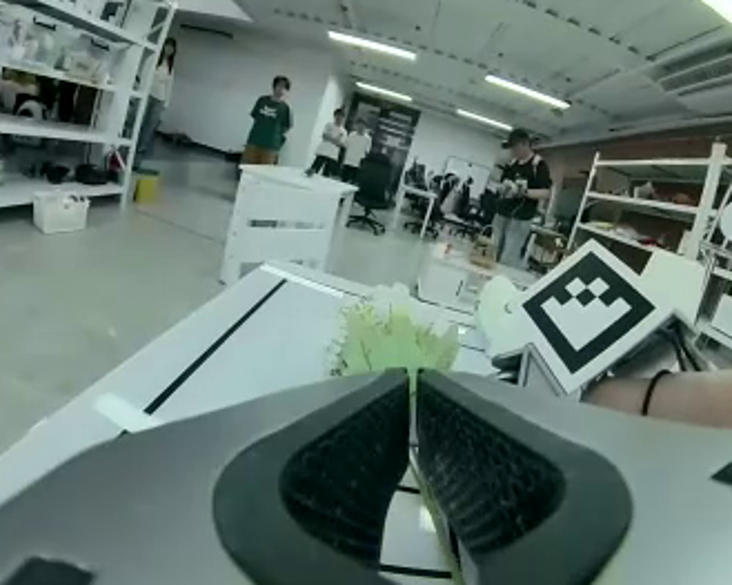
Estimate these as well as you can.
**Question:** depth check: the spot at pixel x=361, y=65 vs the spot at pixel x=101, y=203, which is farther
(A) the spot at pixel x=361, y=65
(B) the spot at pixel x=101, y=203
**Answer:** A

**Question:** Which of these two is further from the camera: the spot at pixel x=119, y=170, the spot at pixel x=203, y=123?
(A) the spot at pixel x=119, y=170
(B) the spot at pixel x=203, y=123
**Answer:** B

**Question:** What's the distance to the spot at pixel x=281, y=210 from the camera position?
(A) 0.21 m
(B) 0.93 m
(C) 0.44 m
**Answer:** B

**Question:** I'd like the distance from the camera to the spot at pixel x=521, y=116.
(A) 18.51 m
(B) 11.16 m
(C) 6.73 m
(D) 4.06 m
**Answer:** D

**Question:** what is distance of the spot at pixel x=352, y=18 to the camera
(A) 1.62 m
(B) 6.98 m
(C) 3.36 m
(D) 0.78 m
**Answer:** C

**Question:** Give an estimate of the distance between the spot at pixel x=521, y=116 and the spot at pixel x=281, y=210.
(A) 7.82 m
(B) 22.71 m
(C) 13.32 m
(D) 4.58 m
**Answer:** D

